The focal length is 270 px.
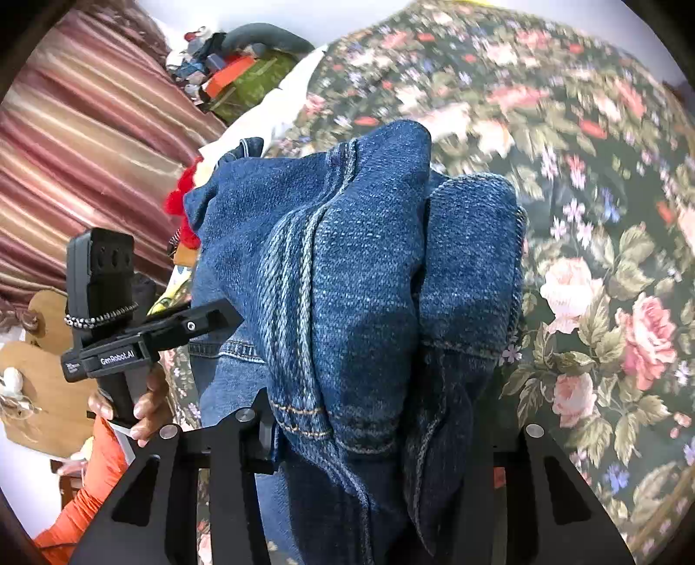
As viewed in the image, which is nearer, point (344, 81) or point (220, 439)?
point (220, 439)

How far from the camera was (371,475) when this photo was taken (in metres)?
0.063

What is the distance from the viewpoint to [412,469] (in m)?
0.062

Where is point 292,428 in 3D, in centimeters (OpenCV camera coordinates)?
(-1.6, 3.7, 6.7)

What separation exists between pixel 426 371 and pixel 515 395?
12.1 centimetres

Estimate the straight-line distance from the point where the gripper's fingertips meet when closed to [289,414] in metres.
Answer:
0.066

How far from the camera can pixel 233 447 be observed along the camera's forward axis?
2.38 inches

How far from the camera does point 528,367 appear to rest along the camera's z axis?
0.458 feet

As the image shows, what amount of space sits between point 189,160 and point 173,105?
1.381ft

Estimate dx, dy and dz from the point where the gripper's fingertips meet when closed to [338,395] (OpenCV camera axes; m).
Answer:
(-0.004, -0.013, -0.070)

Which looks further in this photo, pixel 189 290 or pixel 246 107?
pixel 246 107

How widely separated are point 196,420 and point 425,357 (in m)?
0.417

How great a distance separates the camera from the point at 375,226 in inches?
2.44

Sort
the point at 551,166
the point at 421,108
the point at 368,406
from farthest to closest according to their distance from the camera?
the point at 421,108 > the point at 551,166 > the point at 368,406

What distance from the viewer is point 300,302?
62mm

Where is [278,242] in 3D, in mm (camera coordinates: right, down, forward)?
(-18, -13, 64)

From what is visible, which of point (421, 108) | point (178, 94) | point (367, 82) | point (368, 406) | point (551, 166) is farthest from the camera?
point (178, 94)

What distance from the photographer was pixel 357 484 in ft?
0.210

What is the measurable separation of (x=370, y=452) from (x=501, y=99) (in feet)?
0.871

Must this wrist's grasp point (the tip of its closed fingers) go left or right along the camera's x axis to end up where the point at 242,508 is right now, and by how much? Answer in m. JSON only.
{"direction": "left", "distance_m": 0.025}

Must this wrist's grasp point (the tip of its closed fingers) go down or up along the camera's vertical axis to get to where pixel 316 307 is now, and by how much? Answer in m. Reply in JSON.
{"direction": "up", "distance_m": 0.033}

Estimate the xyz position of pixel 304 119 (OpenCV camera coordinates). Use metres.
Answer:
(-0.084, -0.317, 0.406)

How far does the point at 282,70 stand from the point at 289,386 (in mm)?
1726

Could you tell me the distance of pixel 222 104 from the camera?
114.6cm

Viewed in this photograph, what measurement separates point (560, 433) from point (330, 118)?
19.11 inches

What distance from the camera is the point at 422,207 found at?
0.228ft

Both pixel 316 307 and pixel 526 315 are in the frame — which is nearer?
pixel 316 307
